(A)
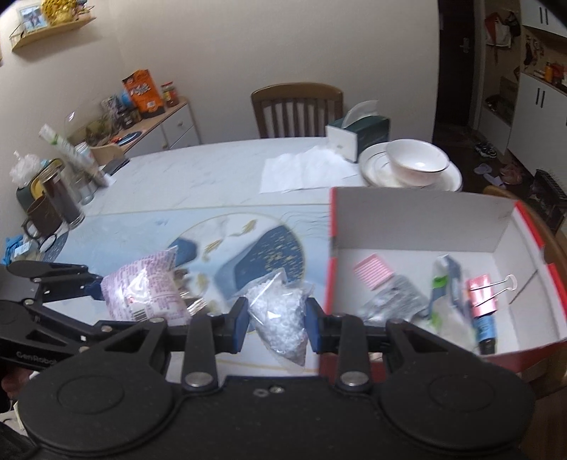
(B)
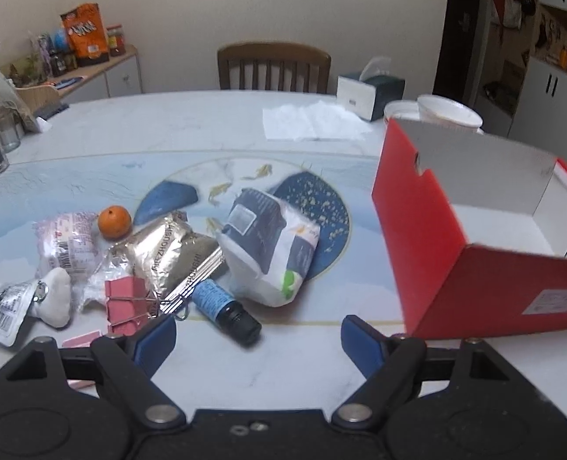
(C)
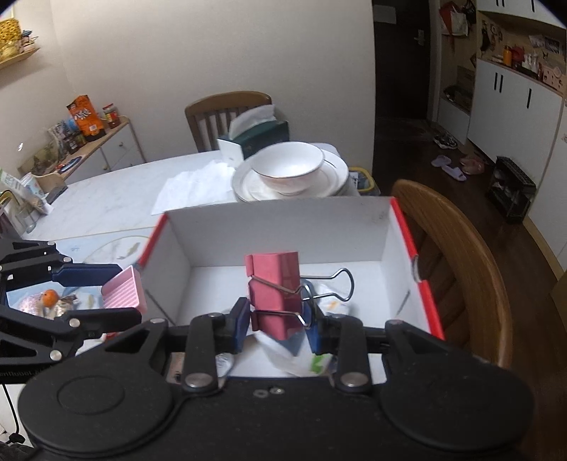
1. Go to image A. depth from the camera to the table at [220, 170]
About 619 millimetres.
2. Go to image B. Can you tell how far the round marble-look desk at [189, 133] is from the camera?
About 529 millimetres.
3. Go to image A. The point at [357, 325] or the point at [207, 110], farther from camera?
The point at [207, 110].
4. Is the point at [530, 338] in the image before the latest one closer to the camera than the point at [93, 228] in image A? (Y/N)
Y.
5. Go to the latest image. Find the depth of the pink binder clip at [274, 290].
About 142 millimetres.
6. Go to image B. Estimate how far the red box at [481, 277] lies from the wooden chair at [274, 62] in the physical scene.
About 1259 millimetres.
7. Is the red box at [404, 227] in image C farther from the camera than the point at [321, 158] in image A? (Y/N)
N.
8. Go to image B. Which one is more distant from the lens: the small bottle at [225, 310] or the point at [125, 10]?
The point at [125, 10].
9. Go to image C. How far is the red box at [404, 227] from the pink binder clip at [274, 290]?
About 169 millimetres.
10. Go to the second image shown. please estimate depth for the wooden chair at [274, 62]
About 1214 millimetres.
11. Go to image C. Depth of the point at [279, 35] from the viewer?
About 918 millimetres.
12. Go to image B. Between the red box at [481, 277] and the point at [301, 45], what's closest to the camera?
The red box at [481, 277].
